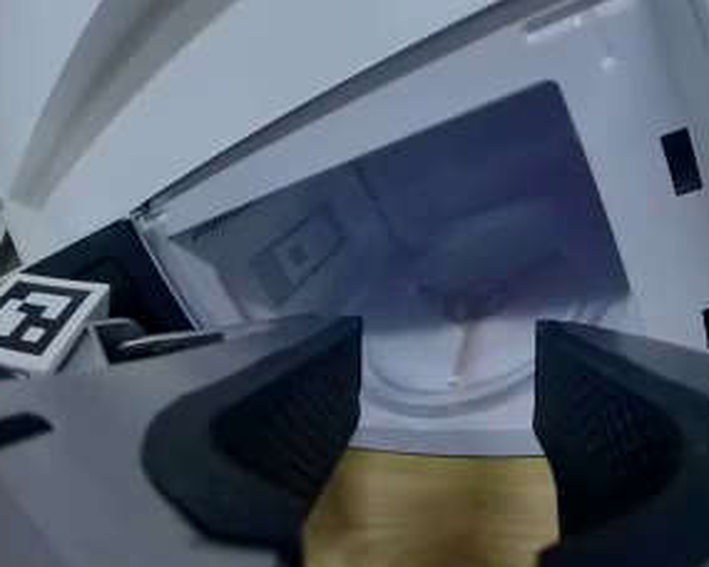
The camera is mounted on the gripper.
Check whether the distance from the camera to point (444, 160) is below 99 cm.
yes
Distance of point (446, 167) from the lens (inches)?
16.6
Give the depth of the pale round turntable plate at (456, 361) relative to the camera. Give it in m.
0.295
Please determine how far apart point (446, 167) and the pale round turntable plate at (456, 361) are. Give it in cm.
23.6
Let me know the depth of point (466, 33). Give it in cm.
10.1
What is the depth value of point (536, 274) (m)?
0.319
